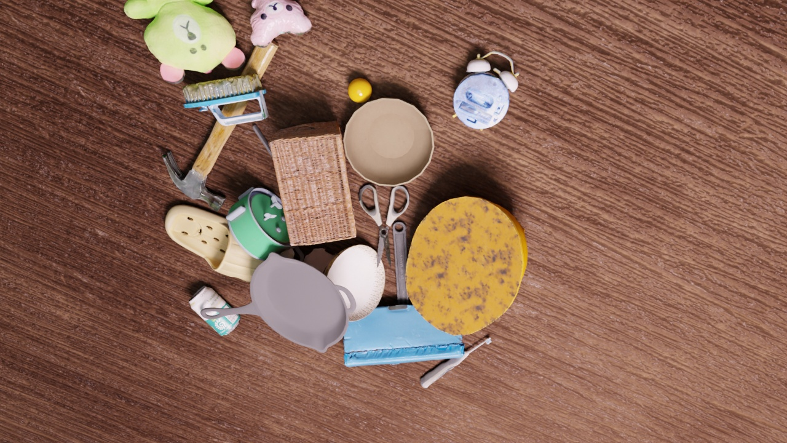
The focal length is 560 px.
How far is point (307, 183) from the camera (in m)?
0.91
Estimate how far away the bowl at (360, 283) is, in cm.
106.3
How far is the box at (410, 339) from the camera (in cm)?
111.0
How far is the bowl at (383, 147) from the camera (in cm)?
96.2
